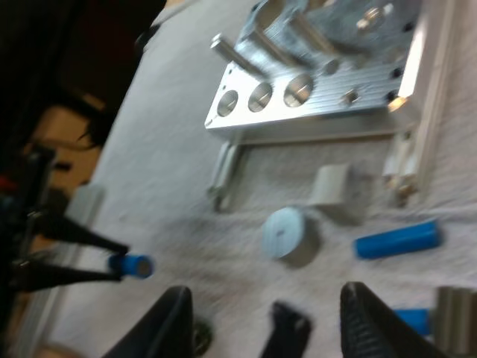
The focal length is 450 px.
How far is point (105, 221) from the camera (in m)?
0.718
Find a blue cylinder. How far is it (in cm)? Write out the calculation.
Position in the image: (421, 236)
Opposite edges: (355, 252), (438, 233)
Apparent size = √((438 − 355)² + (252 − 233)²) = 85 px
True size ≈ 6.5 cm
Depth = focal length × true size ÷ apparent size = 450 × 6.5 ÷ 85 = 34.4 cm
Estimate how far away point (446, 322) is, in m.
0.277
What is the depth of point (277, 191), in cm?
47.8
